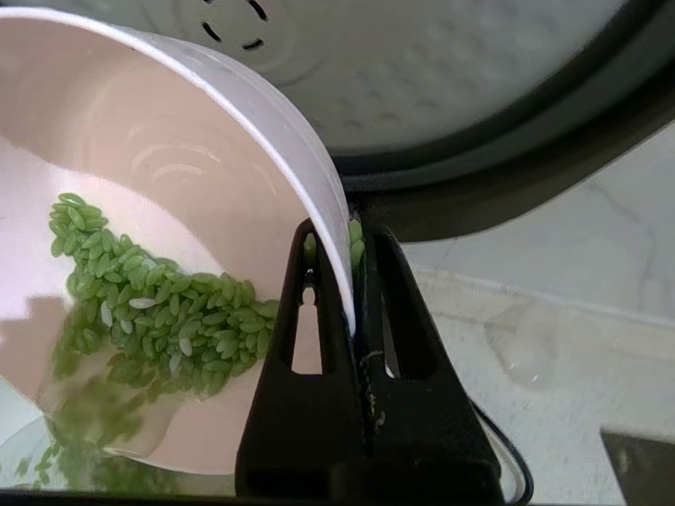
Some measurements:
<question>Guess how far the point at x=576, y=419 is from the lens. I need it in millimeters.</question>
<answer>431 mm</answer>
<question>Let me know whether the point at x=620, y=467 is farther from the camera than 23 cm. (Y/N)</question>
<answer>Y</answer>
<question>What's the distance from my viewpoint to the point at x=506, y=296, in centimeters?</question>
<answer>44.1 cm</answer>
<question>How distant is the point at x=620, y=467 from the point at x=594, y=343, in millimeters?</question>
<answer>114 mm</answer>
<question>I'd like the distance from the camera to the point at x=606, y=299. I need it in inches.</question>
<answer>17.6 in</answer>
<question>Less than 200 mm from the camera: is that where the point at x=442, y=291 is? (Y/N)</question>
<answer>N</answer>
